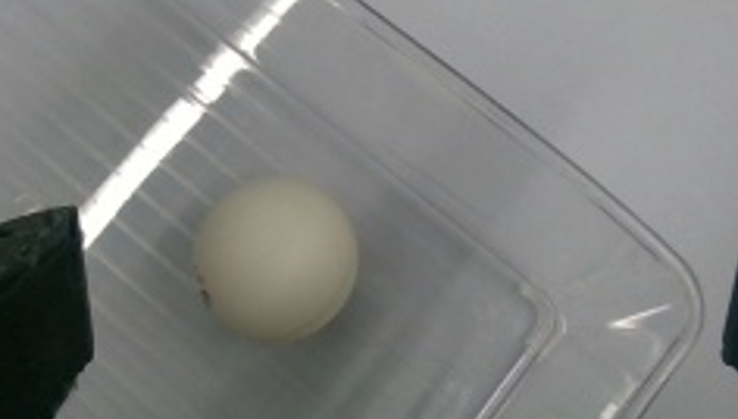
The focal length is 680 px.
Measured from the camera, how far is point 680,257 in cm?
20.3

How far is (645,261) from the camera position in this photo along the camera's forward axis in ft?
0.67

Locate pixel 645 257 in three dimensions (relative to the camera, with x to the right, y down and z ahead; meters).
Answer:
(0.082, 0.014, 0.204)

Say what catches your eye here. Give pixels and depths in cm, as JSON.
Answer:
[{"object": "white ball", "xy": [279, 257], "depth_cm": 16.7}]

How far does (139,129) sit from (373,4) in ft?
0.27

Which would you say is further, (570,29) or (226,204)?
(570,29)

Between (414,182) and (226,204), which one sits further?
(414,182)

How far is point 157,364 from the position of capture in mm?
190

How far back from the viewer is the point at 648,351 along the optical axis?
0.20 metres

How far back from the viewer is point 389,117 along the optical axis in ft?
0.68

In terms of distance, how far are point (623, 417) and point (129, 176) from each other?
159 mm

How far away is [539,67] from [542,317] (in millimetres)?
76

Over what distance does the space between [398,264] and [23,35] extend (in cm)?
13.4

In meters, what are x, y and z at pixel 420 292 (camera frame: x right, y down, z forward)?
(0.015, 0.024, 0.197)

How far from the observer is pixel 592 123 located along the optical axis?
20.9cm

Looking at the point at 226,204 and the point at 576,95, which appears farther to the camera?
the point at 576,95

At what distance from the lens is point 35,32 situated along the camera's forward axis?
204mm

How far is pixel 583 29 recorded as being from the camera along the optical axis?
213 millimetres
